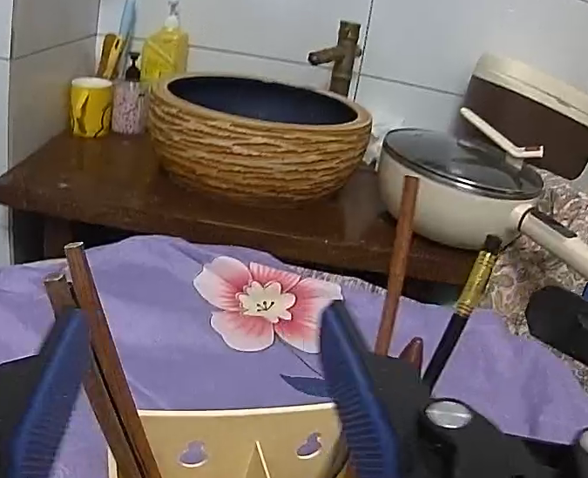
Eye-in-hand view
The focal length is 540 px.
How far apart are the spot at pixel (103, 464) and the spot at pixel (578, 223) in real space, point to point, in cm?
About 75.8 cm.
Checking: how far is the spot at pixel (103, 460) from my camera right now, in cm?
About 35.9 cm.
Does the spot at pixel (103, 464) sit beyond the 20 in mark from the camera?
No.
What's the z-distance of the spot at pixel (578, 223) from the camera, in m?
About 0.781 m.
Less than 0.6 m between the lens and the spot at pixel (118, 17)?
No.
